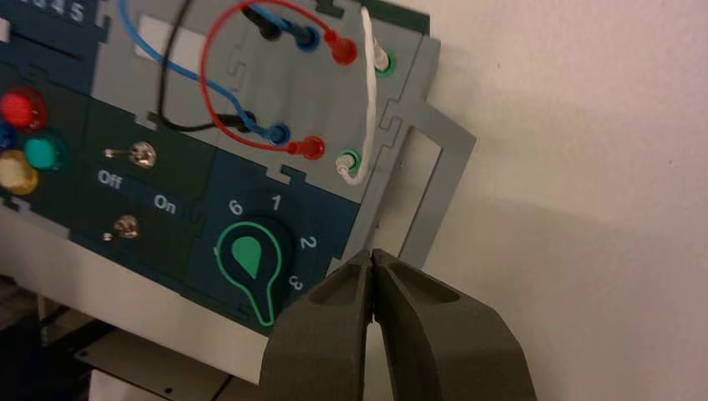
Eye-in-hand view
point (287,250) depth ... 21.2 cm
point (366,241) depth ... 21.2 cm
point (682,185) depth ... 23.8 cm
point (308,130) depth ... 20.8 cm
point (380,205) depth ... 20.8 cm
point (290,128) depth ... 21.1 cm
